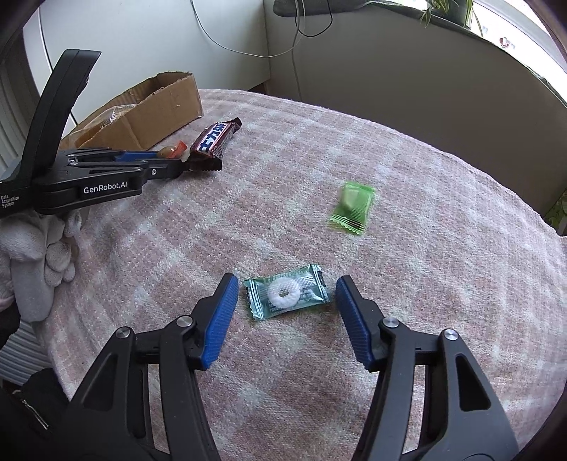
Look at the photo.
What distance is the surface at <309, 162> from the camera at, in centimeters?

Around 18.5cm

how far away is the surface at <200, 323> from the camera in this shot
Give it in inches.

Around 2.9in

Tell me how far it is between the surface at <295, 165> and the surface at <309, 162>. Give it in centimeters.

Around 1.3cm

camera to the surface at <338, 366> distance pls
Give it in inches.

Around 3.8in

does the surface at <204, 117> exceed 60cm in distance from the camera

No

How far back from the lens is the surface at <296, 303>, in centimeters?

Around 11.5cm

